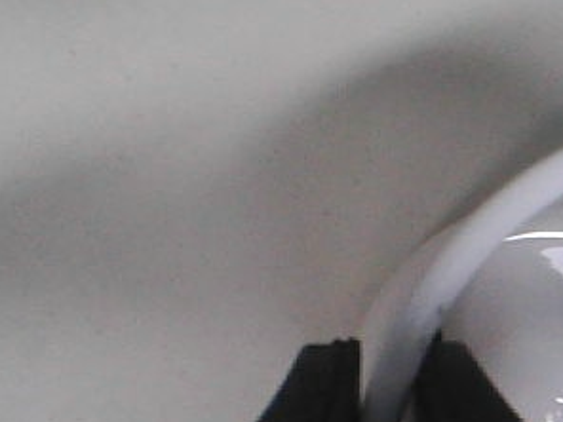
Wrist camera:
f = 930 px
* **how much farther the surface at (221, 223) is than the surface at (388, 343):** 7.4 cm
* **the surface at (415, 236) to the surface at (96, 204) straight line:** 6.2 cm
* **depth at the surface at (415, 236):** 18.5 cm
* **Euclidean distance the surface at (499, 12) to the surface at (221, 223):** 7.1 cm
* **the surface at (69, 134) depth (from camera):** 18.3 cm
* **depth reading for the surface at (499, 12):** 18.6 cm
